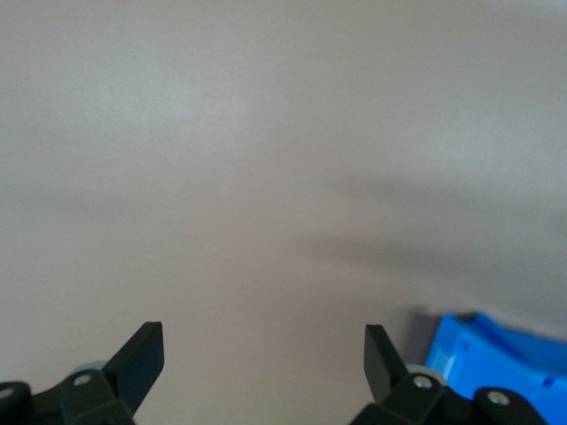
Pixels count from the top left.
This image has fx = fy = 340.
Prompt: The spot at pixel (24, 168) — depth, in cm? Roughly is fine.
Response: I'd estimate 48 centimetres.

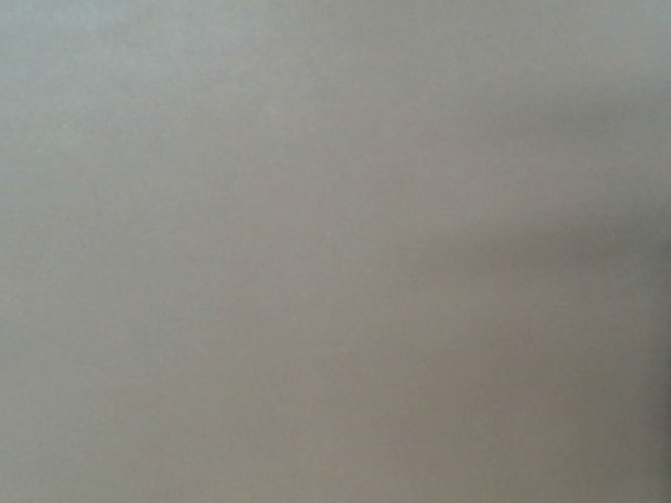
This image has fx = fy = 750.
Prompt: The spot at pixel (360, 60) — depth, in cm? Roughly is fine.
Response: I'd estimate 54 centimetres.

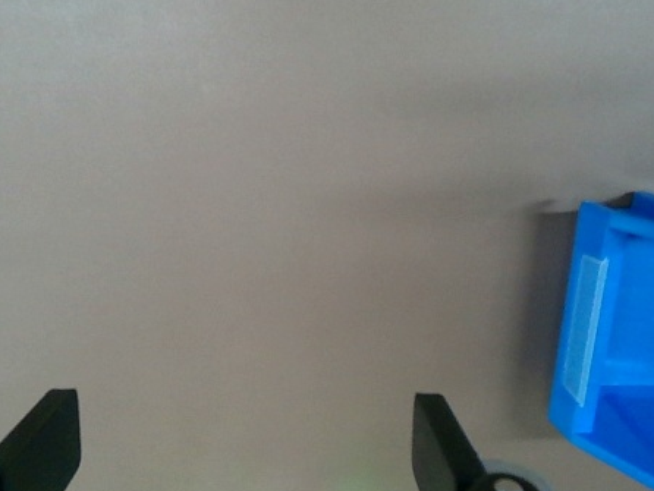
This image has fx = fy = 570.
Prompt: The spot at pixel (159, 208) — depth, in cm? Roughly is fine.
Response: I'd estimate 55 centimetres.

